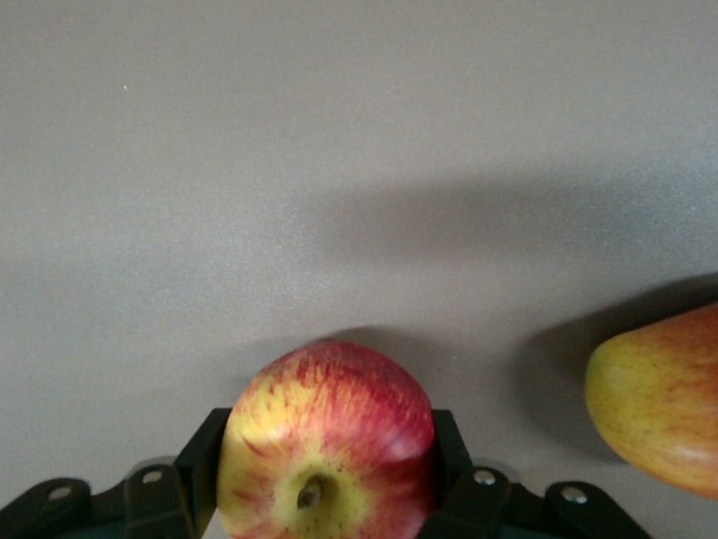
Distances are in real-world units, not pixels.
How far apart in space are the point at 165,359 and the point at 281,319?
2.11 inches

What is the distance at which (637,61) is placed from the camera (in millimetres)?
165

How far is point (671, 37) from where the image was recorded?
163 mm

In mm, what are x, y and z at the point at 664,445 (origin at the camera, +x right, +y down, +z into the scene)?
(89, 51, 132)

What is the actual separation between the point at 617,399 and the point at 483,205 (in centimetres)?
8.0

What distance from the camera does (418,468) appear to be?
0.129m

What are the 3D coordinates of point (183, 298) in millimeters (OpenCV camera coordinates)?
(-73, 12, 190)

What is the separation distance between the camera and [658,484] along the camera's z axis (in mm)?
175

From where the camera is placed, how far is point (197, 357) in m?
0.192

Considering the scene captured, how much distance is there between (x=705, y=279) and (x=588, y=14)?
0.106 meters

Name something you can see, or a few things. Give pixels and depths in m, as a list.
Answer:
- apple (326,450): 0.126 m

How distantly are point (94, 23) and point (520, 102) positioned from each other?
17.2cm

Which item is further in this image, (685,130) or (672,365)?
(685,130)

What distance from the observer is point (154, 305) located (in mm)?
192

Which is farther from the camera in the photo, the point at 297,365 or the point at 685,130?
the point at 685,130

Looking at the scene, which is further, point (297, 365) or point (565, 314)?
point (565, 314)

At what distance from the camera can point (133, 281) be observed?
0.192 m

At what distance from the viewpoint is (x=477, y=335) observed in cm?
17.8
